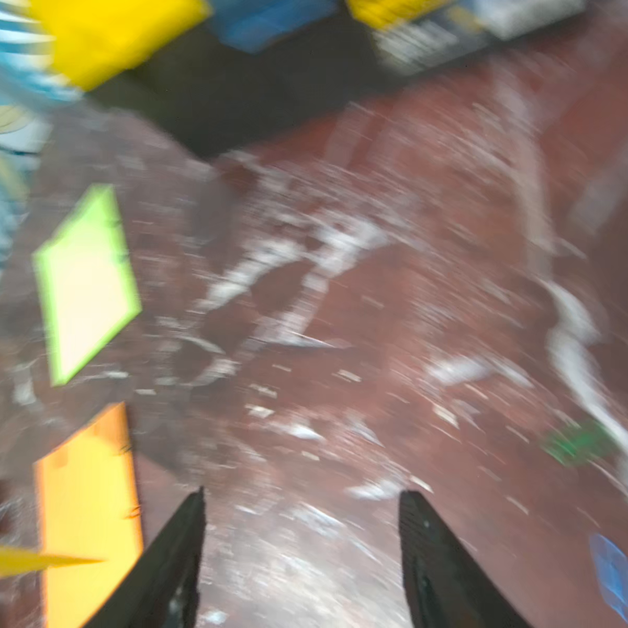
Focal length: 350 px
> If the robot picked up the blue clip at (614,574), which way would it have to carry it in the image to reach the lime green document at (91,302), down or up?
up
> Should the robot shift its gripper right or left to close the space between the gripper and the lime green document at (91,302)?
left
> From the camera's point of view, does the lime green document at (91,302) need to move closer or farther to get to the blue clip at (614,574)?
closer
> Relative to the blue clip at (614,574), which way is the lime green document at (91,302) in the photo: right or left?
left
